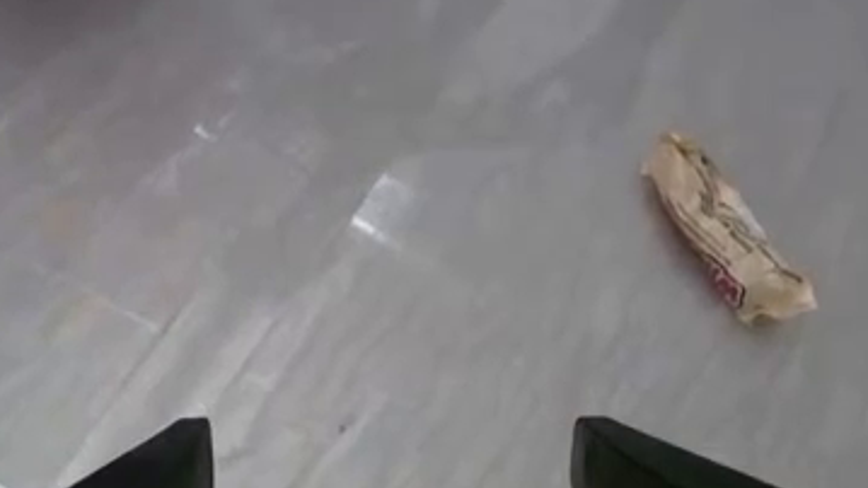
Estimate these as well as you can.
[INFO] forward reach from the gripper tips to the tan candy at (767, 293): 162 millimetres
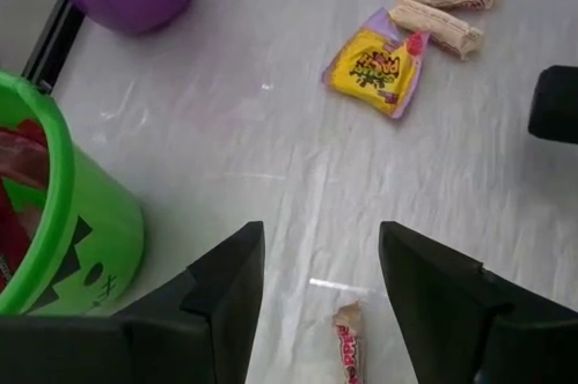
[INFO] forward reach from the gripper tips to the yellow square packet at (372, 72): 218 millimetres
